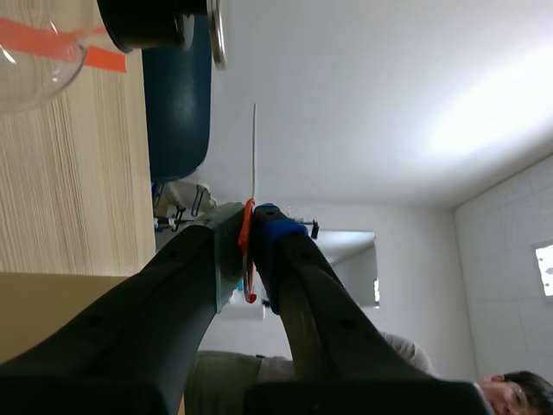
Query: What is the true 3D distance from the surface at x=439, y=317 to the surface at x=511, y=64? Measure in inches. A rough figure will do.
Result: 71 in
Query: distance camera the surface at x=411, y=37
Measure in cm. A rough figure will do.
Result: It's about 109 cm away.
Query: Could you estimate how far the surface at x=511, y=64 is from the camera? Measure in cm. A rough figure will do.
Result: Estimated at 119 cm.
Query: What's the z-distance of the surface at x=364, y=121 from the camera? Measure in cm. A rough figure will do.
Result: Depth: 155 cm.
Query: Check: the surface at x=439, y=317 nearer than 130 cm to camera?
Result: No.
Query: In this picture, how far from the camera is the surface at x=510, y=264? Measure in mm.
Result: The surface at x=510, y=264 sits about 2034 mm away.
